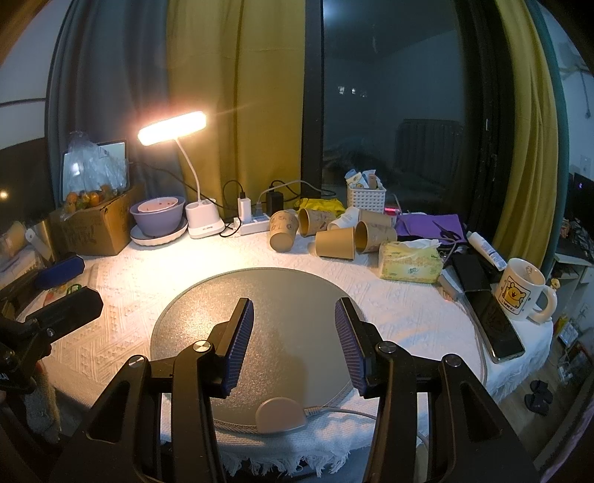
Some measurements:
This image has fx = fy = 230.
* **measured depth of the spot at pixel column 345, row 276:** 424 millimeters
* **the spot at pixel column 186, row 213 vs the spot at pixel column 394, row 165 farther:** the spot at pixel column 394, row 165
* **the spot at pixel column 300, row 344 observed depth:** 279 millimeters
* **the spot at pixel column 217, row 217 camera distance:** 629 millimeters
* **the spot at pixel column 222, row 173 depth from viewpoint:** 594 millimeters
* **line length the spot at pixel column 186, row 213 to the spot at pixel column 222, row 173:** 149 millimeters
